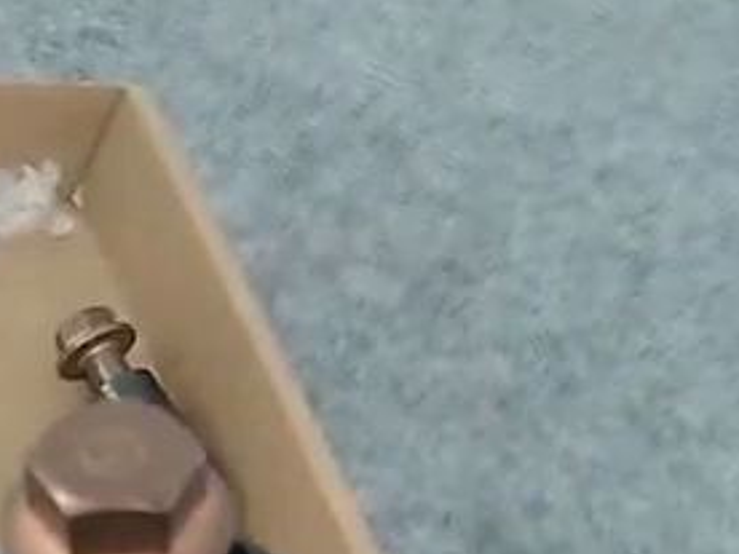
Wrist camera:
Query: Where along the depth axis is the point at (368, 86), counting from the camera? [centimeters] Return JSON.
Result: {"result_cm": 41.4}
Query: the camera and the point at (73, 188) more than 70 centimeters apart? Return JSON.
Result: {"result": false}
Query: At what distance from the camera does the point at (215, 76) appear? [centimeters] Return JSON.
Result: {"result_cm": 38.6}
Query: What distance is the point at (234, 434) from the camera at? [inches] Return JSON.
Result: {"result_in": 10.7}
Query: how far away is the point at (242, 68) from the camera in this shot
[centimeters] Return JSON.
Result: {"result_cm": 39.3}
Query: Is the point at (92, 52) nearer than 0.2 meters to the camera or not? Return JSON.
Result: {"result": false}
